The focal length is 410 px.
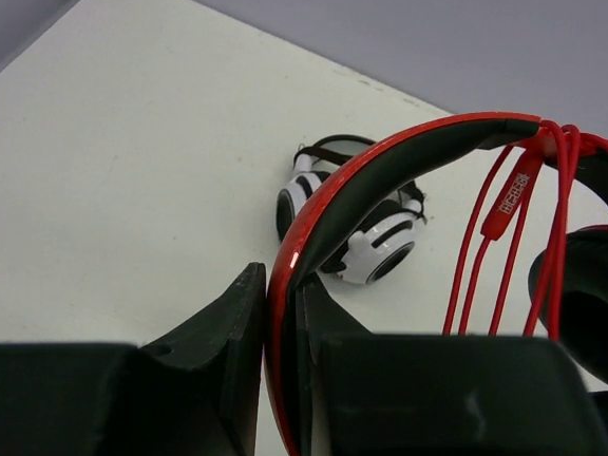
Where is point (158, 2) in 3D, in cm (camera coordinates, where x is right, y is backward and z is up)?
(-21.5, -60.0, 33.3)

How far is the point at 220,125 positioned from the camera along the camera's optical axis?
0.526m

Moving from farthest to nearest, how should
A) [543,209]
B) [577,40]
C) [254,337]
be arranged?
1. [543,209]
2. [577,40]
3. [254,337]

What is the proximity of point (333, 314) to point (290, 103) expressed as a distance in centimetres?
51.4

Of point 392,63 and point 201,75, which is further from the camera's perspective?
point 392,63

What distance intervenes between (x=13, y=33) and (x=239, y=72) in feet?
0.954

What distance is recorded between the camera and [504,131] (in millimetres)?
145

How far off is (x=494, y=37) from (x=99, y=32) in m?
0.526

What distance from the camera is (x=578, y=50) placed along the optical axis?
1.714ft

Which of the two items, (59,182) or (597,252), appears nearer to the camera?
(597,252)

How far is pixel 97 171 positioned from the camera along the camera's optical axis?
45.6 centimetres

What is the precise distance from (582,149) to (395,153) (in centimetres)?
7.8

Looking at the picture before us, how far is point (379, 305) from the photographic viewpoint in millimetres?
466

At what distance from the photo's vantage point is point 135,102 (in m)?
0.510

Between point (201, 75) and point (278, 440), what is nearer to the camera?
point (278, 440)

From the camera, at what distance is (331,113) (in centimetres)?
58.4

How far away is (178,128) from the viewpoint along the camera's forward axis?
50.9cm

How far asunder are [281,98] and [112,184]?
254 mm

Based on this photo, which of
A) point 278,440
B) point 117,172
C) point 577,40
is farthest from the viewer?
point 577,40

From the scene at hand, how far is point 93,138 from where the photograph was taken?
0.472m

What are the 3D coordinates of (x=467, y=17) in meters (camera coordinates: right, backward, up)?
(0.210, -0.530, 0.271)

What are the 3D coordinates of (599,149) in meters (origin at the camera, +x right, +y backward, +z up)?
(0.110, -0.154, 0.029)

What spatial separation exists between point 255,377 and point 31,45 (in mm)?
583
